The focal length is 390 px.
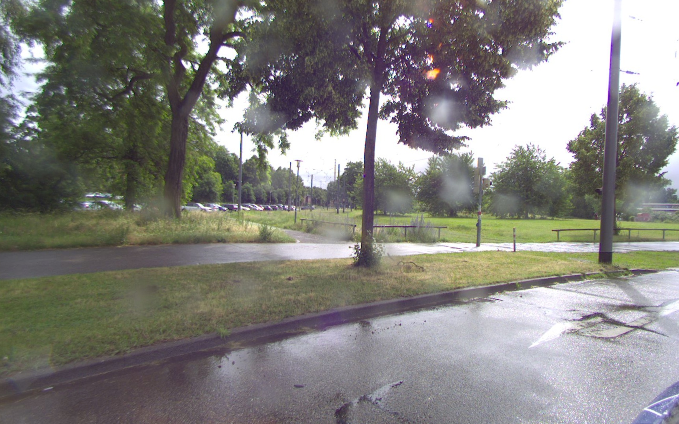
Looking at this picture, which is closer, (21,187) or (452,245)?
(452,245)

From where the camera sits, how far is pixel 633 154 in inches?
909

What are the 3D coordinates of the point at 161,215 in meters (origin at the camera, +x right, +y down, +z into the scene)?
(-7.36, 0.15, 16.23)

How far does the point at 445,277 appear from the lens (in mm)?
7984

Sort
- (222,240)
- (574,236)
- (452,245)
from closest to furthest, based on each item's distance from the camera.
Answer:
1. (222,240)
2. (452,245)
3. (574,236)

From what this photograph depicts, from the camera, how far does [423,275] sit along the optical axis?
8.24 m

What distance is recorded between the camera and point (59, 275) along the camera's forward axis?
7.26m

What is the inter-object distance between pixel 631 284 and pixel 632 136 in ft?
66.3

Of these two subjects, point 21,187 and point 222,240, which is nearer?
point 222,240

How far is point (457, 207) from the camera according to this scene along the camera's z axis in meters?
54.0

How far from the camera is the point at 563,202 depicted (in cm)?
4966

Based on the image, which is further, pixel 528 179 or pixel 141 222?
pixel 528 179

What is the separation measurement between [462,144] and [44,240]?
1123 centimetres

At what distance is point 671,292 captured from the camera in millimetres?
7713

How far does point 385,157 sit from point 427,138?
166 feet

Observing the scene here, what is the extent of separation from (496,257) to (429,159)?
156ft

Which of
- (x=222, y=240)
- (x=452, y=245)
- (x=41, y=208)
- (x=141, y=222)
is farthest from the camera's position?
(x=41, y=208)

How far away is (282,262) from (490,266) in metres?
5.31

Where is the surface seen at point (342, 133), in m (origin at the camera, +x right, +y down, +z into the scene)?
(0.09, -2.57, 13.29)

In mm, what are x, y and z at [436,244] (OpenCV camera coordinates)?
(4162, 1356, 16809)

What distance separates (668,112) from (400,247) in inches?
851

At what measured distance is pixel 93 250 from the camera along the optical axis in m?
10.6

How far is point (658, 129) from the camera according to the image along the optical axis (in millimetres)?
23397
